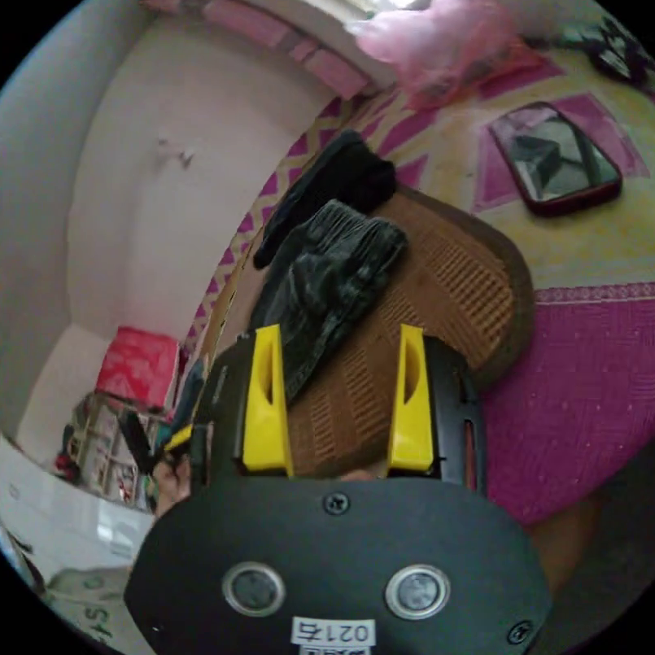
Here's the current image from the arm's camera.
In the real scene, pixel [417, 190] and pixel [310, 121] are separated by 2.05 m, point to point.
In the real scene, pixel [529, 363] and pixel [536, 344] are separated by 0.02 m, point to point.
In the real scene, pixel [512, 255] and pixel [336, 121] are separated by 2.30 m, point to point.
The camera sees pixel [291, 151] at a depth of 1.80 m.
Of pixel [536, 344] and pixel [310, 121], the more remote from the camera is pixel [310, 121].
